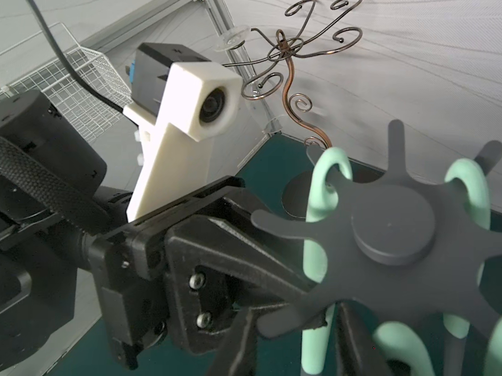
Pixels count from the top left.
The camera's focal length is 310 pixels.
1. In the direction the gripper is pointing, how far off is the kitchen utensil rack near column 393, row 230, in cm? Format: JSON
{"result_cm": 2.4}
2. To get the tool pointing straight at the kitchen utensil rack near column 393, row 230, which way do I go and by how much, in cm? Format: JSON Positive means right and down.
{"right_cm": 3.6, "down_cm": -1.4}
